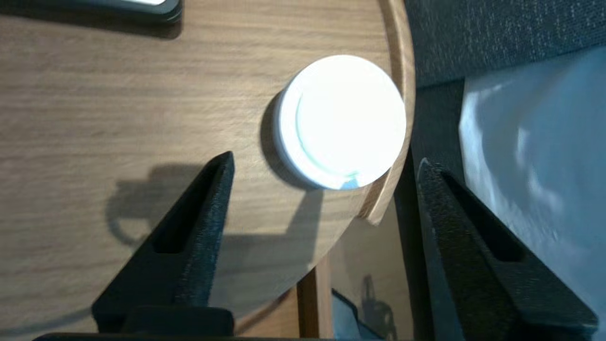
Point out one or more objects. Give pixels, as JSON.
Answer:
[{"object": "white round lidded container", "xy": [341, 118]}, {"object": "round wooden bedside table", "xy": [118, 95]}]

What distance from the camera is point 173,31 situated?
0.225 meters

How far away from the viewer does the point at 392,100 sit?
180 millimetres

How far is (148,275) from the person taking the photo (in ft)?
0.232

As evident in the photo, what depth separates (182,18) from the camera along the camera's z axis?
226 millimetres

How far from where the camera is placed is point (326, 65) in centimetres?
17.7

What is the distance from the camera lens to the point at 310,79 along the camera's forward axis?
6.83 inches

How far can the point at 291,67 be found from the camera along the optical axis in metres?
0.247
